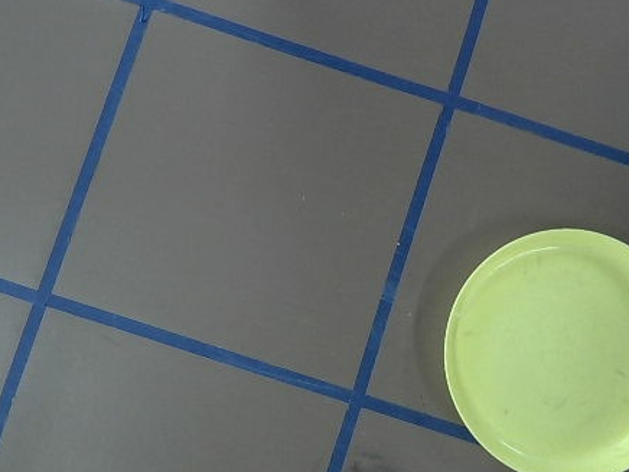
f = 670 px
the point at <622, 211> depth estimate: 52.2 cm
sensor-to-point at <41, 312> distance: 47.7 cm
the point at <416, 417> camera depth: 49.5 cm
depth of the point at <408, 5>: 52.1 cm
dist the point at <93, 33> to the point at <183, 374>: 26.4 cm
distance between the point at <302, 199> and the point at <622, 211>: 24.5 cm
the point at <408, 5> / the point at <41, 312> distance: 36.1 cm
